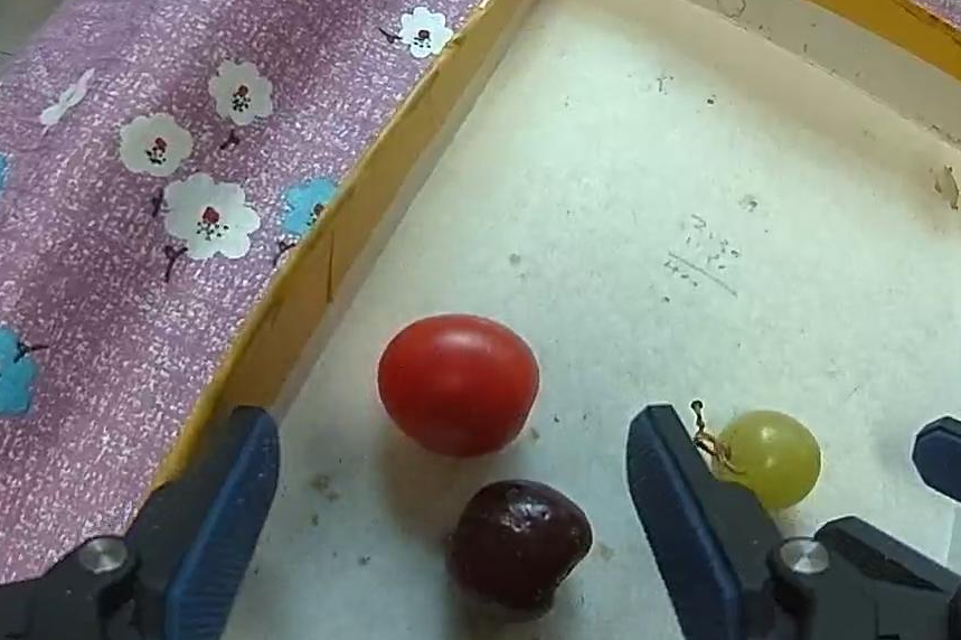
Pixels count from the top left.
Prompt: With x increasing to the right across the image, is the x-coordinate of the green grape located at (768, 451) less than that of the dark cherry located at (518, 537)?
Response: No.

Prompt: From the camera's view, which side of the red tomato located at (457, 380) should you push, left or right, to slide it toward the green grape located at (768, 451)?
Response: Left.

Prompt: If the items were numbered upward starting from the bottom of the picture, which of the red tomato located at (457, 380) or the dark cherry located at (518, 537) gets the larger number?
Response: The red tomato.

